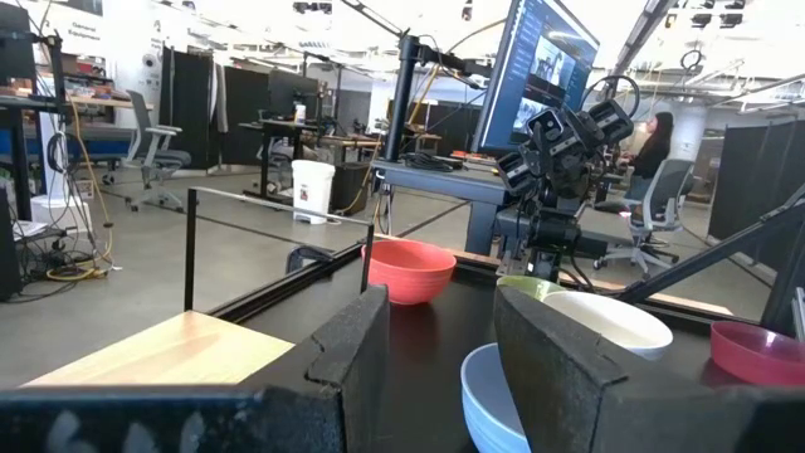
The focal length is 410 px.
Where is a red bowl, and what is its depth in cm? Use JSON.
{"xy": [415, 276], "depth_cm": 58.2}
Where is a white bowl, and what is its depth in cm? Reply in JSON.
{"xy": [624, 325], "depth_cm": 53.1}
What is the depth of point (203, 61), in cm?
472.2
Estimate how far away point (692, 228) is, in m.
4.684
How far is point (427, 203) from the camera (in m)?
5.434
